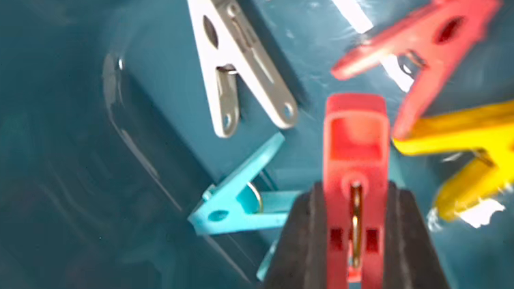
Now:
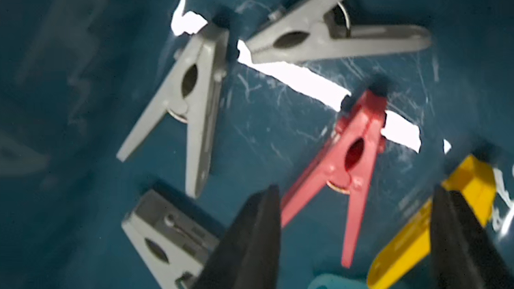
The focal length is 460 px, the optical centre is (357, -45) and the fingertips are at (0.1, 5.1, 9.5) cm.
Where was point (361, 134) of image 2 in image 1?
[462, 15]
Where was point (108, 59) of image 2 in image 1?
out of view
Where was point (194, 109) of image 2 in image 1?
out of view
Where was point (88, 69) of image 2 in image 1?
out of view
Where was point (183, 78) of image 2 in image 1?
out of view
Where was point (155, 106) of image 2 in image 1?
out of view
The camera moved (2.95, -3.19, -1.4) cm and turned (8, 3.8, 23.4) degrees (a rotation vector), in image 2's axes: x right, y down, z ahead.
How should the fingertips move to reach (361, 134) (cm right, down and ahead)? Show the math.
Same point in image 1: (462, 15)
Lens distortion: small
Corrected for the turn = (462, 15) rotated by (-8, -3.8, -23.4) degrees = (461, 37)
Shift in x = 461 - 361 = 100 px
Pixels from centre = 461 - 357 = 104 px
Depth = (focal length · move right - pixels from centre · move ahead) / shift = (460 · 2.95 - 104 · (-1.4)) / 100 = (1357 - (-145.6)) / 100 = 1502.6 / 100 = 15.0 cm
Right of the camera ≈ 0.1 cm
Down from the camera ≈ 5.5 cm
From the fingertips = (right, down, depth) - fingertips = (0.1, 5.5, 15.0) - (0.1, 5.1, 9.5) = (0.0, 0.4, 5.5) cm
If I closed now, would that point be between the fingertips? no
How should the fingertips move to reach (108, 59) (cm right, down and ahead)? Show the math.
Same point in image 1: out of view, so can't triangulate
Depth ≈ 14.4 cm
Right of the camera ≈ -7.8 cm
Down from the camera ≈ 3.1 cm
From the fingertips = (right, down, depth) - fingertips = (-7.8, 3.1, 14.4) - (0.1, 5.1, 9.5) = (-7.9, -2.0, 4.9) cm
If I closed now, would that point be between the fingertips? no
